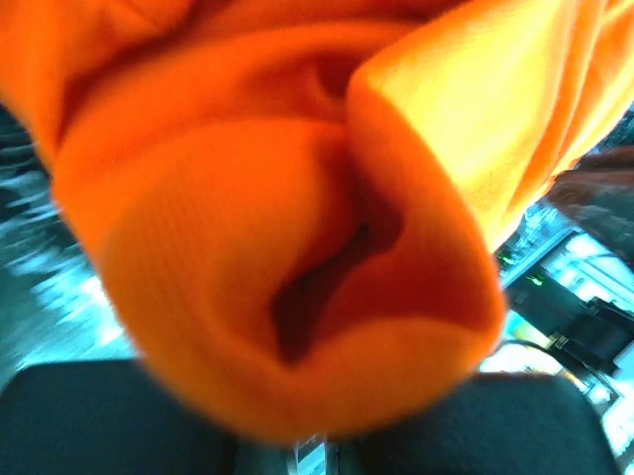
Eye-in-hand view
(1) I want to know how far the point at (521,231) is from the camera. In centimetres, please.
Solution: 35.1cm
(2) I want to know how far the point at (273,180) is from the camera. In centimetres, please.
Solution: 7.1cm
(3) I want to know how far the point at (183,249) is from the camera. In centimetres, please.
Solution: 6.3cm
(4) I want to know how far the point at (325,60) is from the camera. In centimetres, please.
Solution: 7.8cm
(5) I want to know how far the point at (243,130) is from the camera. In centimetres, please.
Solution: 7.1cm
